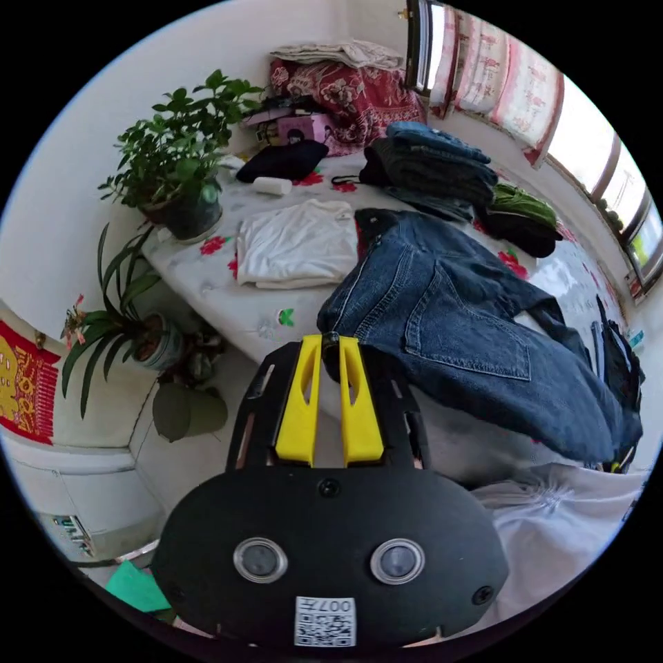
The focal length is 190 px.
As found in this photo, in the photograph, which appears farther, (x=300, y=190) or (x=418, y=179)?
(x=300, y=190)

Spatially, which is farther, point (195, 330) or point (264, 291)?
point (195, 330)

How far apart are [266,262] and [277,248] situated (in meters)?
0.051

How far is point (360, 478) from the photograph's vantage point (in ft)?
0.158

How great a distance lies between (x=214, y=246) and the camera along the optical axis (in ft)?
1.496

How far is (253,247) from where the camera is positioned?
0.409 metres

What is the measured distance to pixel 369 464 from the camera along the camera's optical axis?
6.0 centimetres

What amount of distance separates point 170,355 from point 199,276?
62.6 cm

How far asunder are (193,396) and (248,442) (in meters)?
1.085

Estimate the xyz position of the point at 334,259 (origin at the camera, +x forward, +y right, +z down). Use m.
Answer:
(0.397, 0.002, -0.166)

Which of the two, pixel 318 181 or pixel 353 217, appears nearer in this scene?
pixel 353 217

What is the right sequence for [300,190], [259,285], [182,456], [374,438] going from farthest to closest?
[182,456], [300,190], [259,285], [374,438]

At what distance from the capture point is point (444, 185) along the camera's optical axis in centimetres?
41.0

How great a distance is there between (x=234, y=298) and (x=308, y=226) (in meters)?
0.253

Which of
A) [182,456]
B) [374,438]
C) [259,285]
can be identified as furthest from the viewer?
[182,456]

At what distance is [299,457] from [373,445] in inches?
1.06

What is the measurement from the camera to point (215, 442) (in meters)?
1.046

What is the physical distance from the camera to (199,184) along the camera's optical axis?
326mm

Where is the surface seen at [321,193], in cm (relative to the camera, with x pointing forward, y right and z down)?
(53.6, -4.0, -47.3)

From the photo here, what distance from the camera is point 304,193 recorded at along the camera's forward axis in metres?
0.539

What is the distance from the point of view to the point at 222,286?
400 mm

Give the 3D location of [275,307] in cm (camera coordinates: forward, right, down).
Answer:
(37.6, -11.7, -5.9)

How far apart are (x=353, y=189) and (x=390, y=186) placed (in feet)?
0.411
